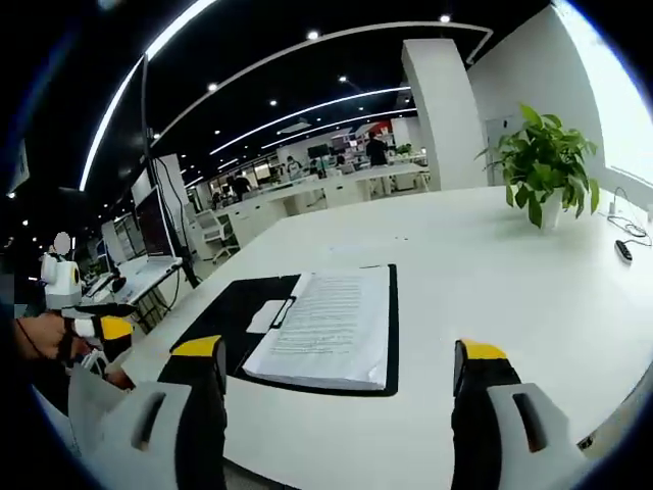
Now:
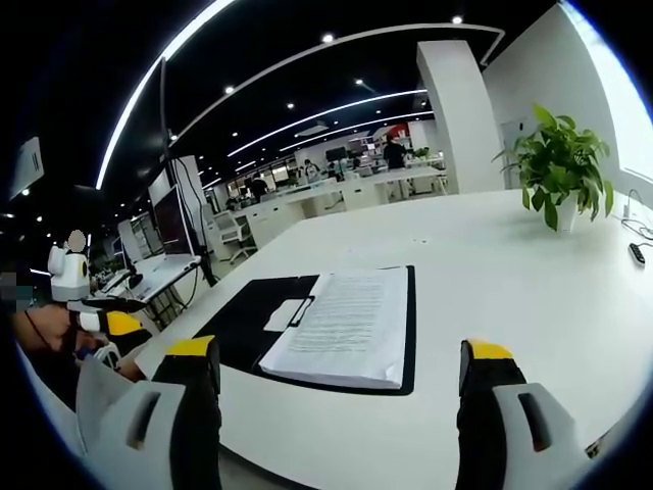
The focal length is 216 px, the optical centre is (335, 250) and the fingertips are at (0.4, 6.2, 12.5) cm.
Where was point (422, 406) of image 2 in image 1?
[408, 407]
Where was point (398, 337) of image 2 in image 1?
[380, 337]
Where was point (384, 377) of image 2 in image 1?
[368, 379]
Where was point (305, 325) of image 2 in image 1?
[287, 326]
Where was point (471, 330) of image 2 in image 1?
[457, 329]
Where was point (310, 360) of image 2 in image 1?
[293, 363]
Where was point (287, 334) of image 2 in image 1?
[269, 336]
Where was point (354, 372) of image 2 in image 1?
[337, 374]
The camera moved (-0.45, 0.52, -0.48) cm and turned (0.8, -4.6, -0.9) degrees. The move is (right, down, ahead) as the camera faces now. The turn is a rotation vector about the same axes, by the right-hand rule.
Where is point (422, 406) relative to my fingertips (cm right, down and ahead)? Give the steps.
Match in image 1: (408, 407)
Lens distortion: too large to triangulate
Estimated depth ≈ 18.2 cm
Right of the camera ≈ 10.0 cm
Down from the camera ≈ 17.7 cm
Offset = (right, down, depth) − fingertips = (10.0, 17.7, 18.2) − (0.4, 6.2, 12.5) = (9.6, 11.5, 5.7) cm
Between the fingers? no
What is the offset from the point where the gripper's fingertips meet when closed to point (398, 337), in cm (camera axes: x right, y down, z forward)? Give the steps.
Match in image 1: (380, 337)
Lens distortion: small
Without the rotation = (380, 337) rotated by (-0.8, 4.6, 0.9) degrees = (397, 343)
Parallax in y = 343 − 337 = 6 px, too small to triangulate
Estimated depth ≈ 28.5 cm
Right of the camera ≈ 9.2 cm
Down from the camera ≈ 12.6 cm
Offset = (right, down, depth) − fingertips = (9.2, 12.6, 28.5) − (0.4, 6.2, 12.5) = (8.8, 6.4, 16.0) cm
Between the fingers? no
